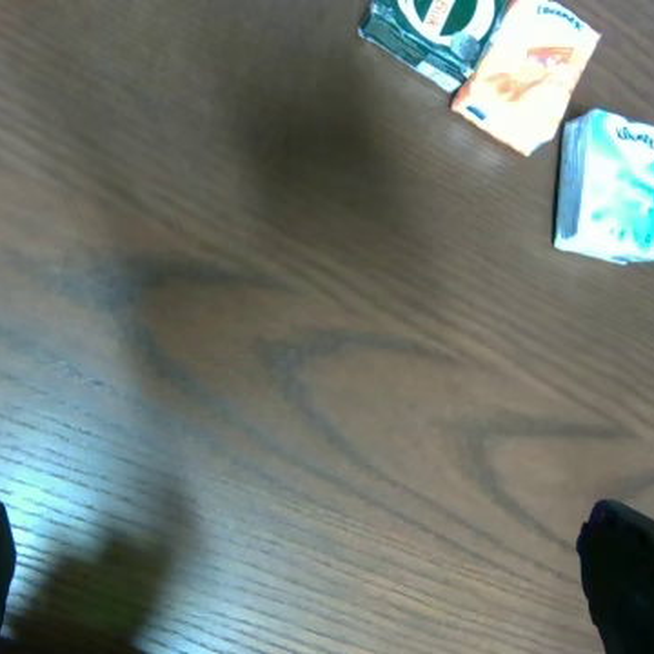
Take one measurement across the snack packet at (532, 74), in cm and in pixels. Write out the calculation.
Real span ~ 5.1 cm
Opposite edges: (487, 48), (569, 95)
Apparent span = sqrt((569 - 487)**2 + (95 - 48)**2) = 95 px
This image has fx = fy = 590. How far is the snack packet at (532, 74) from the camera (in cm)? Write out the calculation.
Distance = focal length * real span / apparent span = 590 * 5.1 / 95 = 31.7 cm
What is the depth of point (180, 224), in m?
0.277
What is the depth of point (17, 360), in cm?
25.5
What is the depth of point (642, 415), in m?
0.339
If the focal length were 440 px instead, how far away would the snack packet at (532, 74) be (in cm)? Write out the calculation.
Distance = focal length * real span / apparent span = 440 * 5.1 / 95 = 23.6 cm
